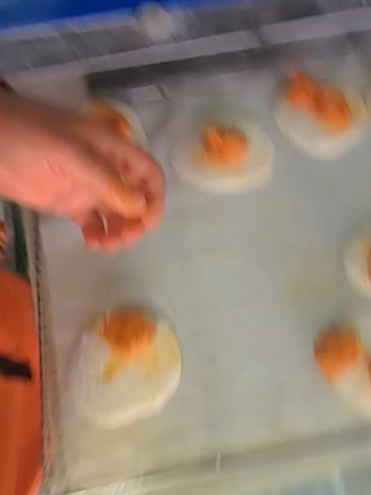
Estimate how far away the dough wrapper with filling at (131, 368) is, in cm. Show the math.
Opposite edges: (122, 307), (122, 427)
Actual size ≈ 10.6 cm
Size in pixels = 427 − 307 = 120 px
Focal length ≈ 420 px
Depth = focal length × actual size ÷ size in pixels = 420 × 10.6 ÷ 120 = 37.1 cm
